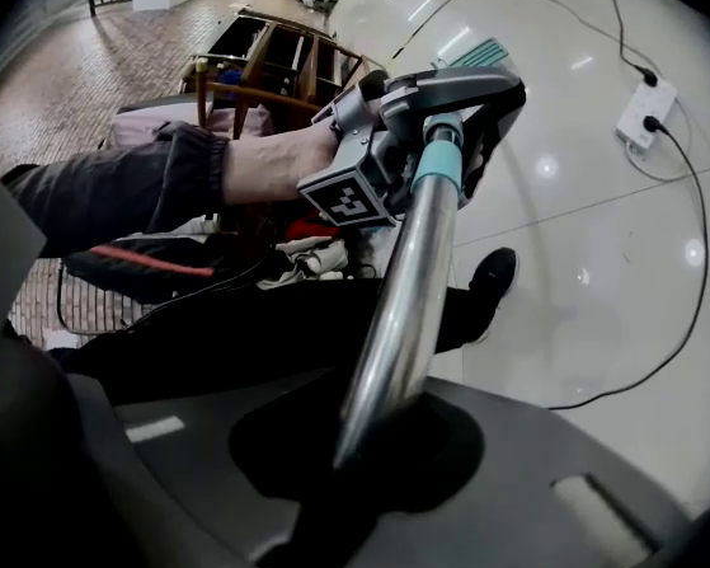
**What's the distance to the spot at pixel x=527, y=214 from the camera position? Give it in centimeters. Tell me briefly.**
Maybe 35.6 cm.

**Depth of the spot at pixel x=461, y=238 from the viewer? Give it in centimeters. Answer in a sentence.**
It's about 51.4 cm away.

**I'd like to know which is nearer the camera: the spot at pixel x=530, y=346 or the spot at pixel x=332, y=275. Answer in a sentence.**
The closer one is the spot at pixel x=530, y=346.

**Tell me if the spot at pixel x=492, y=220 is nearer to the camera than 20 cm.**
No

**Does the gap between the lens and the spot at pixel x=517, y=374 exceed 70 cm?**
No

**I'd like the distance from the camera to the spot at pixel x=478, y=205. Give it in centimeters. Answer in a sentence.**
Its depth is about 46.4 cm.

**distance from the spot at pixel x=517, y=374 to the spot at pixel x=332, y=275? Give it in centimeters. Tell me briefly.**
Straight line: 67.9 cm.

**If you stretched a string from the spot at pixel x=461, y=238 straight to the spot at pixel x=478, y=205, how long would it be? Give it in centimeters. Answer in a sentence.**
It's about 10.7 cm.

